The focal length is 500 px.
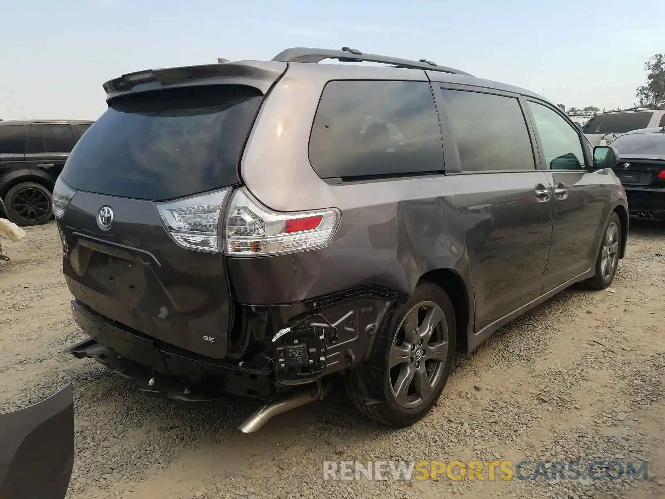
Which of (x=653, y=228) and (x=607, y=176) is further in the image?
(x=653, y=228)

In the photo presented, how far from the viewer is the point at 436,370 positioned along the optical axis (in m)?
2.87

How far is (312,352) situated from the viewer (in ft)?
6.82

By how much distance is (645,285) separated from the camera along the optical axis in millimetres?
5172

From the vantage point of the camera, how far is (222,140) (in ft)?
6.80

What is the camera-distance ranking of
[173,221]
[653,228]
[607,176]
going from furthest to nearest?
1. [653,228]
2. [607,176]
3. [173,221]

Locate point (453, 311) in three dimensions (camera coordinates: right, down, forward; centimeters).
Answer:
(70, 36, 288)

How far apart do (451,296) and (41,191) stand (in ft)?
27.7

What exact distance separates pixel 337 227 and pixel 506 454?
1.48 metres

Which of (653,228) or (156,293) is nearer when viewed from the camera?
(156,293)

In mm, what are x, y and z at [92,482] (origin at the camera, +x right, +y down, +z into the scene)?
(-1124, 1089, 2328)

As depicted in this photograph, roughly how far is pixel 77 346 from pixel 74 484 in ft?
2.71

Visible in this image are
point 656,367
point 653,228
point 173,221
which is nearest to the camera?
point 173,221

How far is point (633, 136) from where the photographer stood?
8.18 m

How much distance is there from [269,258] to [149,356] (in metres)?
0.86

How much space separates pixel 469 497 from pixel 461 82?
7.69 ft

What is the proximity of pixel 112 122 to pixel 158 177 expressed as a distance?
2.33 ft

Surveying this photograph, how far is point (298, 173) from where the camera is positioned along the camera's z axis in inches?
81.3

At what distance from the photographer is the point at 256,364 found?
209cm

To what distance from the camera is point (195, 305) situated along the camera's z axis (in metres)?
2.09

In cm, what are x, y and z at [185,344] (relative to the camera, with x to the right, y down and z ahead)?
(-65, 42, 219)

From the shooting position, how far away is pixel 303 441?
263 cm

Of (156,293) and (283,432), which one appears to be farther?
(283,432)
